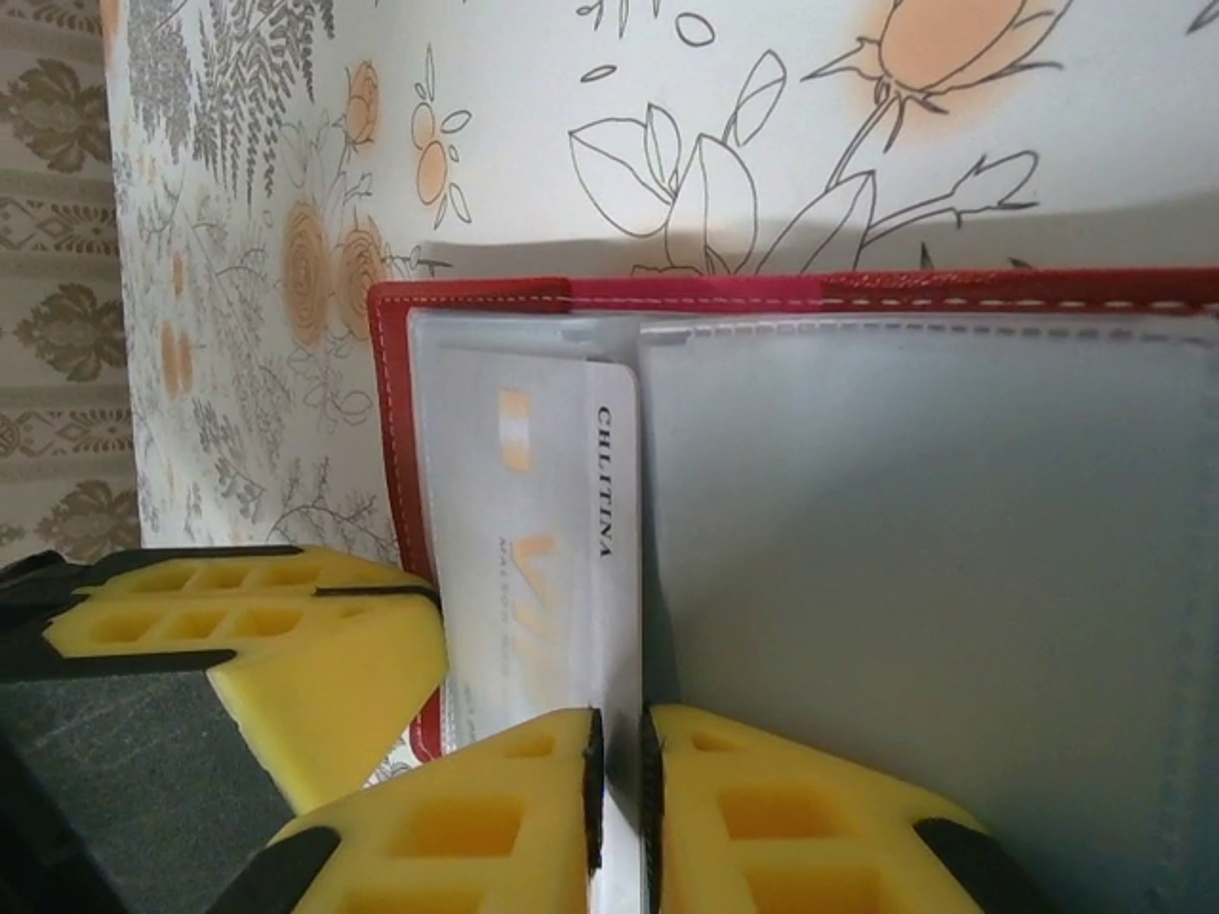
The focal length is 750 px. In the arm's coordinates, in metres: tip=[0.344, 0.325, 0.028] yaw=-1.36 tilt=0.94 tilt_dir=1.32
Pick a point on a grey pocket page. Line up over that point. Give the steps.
Grey pocket page: at (915, 574)
Where the gripper would land: (630, 737)
Error right in the image ≈ 0.034 m
Error up in the image ≈ 0.026 m
Image right, in the arm's axes = (cos(yaw), sin(yaw)) = (cos(-1.36), sin(-1.36)) = (0.209, -0.978)
Image up, in the arm's axes = (-sin(yaw), cos(yaw)) = (0.978, 0.209)
Move = error right × image right + error up × image up = 0.034 × (0.209, -0.978) + 0.026 × (0.978, 0.209) = (0.033, -0.028) m
Goal = tip + move = (0.344, 0.325) + (0.033, -0.028) = (0.377, 0.297) m
Distance to move = √(0.033² + (-0.028)²) = 0.043 m
Already lined up (within 0.02 m)? 0.043 ≥ 0.02, so no
